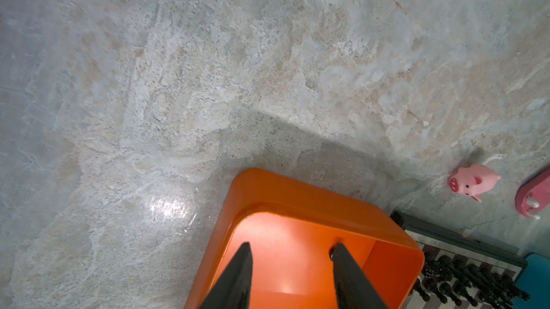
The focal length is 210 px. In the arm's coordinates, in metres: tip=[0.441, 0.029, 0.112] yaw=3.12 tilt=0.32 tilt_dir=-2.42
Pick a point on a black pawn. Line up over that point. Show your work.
Black pawn: at (449, 290)
Spot straight below the gripper: (263, 163)
Gap right in the picture: about 0.239 m
Gap up in the picture: about -0.185 m
Picture right, in the arm's axes = (cos(yaw), sin(yaw)) = (cos(3.12), sin(3.12)) = (-1.000, 0.022)
Picture up, in the arm's axes = (-sin(yaw), cos(yaw)) = (-0.022, -1.000)
Move = gap right * picture right + gap up * picture up = 0.239 * (-1.000, 0.022) + (-0.185) * (-0.022, -1.000) = (-0.235, 0.190) m
New position = tip + move = (0.441, 0.029) + (-0.235, 0.190) = (0.206, 0.219) m
Distance to move = sqrt((-0.235)^2 + 0.190^2) = 0.302 m
Lined up already (within 0.02 m)? 0.302 >= 0.02, so no
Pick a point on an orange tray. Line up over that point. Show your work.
Orange tray: at (301, 208)
Spot straight below the gripper: (263, 163)
Gap right in the picture: about 0.022 m
Gap up in the picture: about -0.017 m
Picture right, in the arm's axes = (cos(yaw), sin(yaw)) = (cos(3.12), sin(3.12)) = (-1.000, 0.022)
Picture up, in the arm's axes = (-sin(yaw), cos(yaw)) = (-0.022, -1.000)
Move = gap right * picture right + gap up * picture up = 0.022 * (-1.000, 0.022) + (-0.017) * (-0.022, -1.000) = (-0.022, 0.017) m
New position = tip + move = (0.441, 0.029) + (-0.022, 0.017) = (0.419, 0.046) m
Distance to move = sqrt((-0.022)^2 + 0.017^2) = 0.028 m
Lined up already (within 0.02 m)? 0.028 >= 0.02, so no
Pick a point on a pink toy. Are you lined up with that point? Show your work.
Pink toy: at (472, 180)
Spot straight below the gripper: (263, 163)
Gap right in the picture: about 0.236 m
Gap up in the picture: about -0.034 m
Picture right, in the arm's axes = (cos(yaw), sin(yaw)) = (cos(3.12), sin(3.12)) = (-1.000, 0.022)
Picture up, in the arm's axes = (-sin(yaw), cos(yaw)) = (-0.022, -1.000)
Move = gap right * picture right + gap up * picture up = 0.236 * (-1.000, 0.022) + (-0.034) * (-0.022, -1.000) = (-0.235, 0.039) m
New position = tip + move = (0.441, 0.029) + (-0.235, 0.039) = (0.206, 0.068) m
Distance to move = sqrt((-0.235)^2 + 0.039^2) = 0.238 m
Lined up (within 0.02 m)? 0.238 >= 0.02, so no
